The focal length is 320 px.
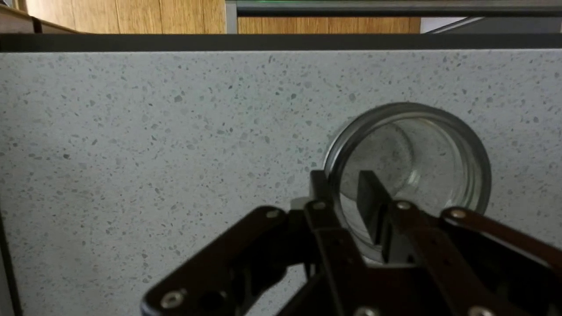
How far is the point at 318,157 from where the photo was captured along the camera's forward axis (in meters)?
0.234

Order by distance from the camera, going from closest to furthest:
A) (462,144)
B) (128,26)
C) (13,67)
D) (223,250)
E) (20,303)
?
(223,250), (462,144), (13,67), (20,303), (128,26)

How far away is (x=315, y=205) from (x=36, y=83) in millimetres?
207

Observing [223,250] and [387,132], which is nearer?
[223,250]

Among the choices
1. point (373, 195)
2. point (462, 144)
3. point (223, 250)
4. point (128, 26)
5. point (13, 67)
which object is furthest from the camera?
point (128, 26)

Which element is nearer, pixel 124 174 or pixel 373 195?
pixel 373 195

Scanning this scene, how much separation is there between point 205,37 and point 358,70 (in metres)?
0.119

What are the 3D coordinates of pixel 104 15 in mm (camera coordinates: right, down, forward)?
(-577, -466, 1043)

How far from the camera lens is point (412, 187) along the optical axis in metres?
0.239

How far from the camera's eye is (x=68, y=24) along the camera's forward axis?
3.419 ft

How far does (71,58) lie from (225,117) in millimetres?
106

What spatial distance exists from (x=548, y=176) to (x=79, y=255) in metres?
0.358

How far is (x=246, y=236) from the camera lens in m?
0.106

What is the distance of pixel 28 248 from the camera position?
0.237 meters

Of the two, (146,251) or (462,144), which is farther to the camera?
(146,251)

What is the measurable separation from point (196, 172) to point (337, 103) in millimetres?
112

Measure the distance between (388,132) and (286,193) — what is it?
0.086m

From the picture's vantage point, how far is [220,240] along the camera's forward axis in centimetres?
10.5

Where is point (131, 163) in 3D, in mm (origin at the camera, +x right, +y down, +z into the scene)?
(-107, 3, 228)

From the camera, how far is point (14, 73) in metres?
0.211

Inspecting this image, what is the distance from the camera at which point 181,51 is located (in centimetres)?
21.4

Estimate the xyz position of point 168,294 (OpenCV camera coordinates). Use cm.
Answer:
(-2.9, 3.5, 8.2)

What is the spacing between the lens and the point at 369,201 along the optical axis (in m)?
0.150
